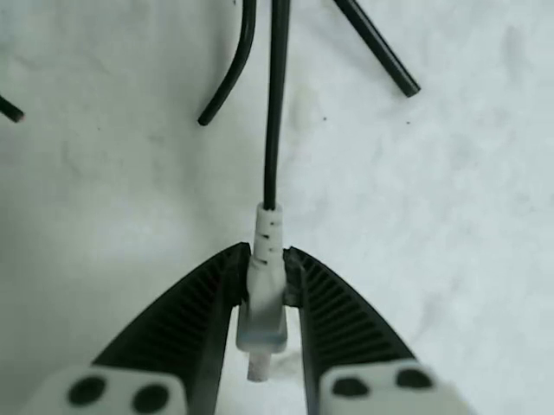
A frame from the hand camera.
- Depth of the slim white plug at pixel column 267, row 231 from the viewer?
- 11.4 centimeters
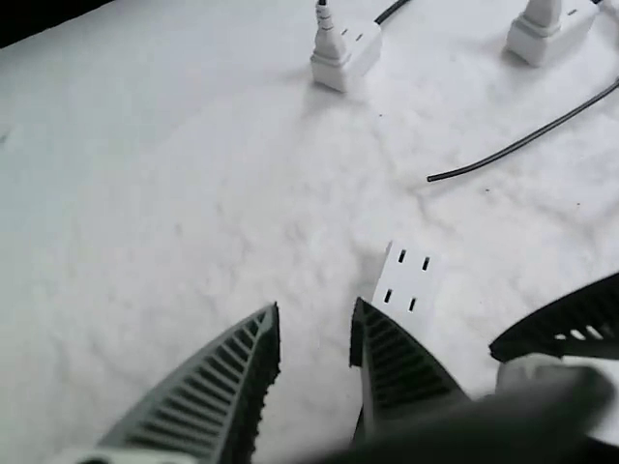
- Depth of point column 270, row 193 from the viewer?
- 22.8 centimeters
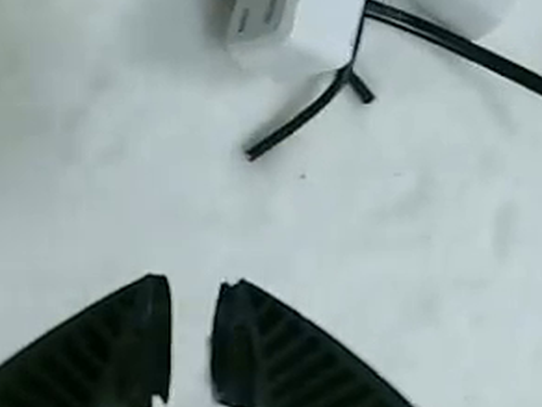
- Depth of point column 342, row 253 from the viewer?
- 23.2 centimeters
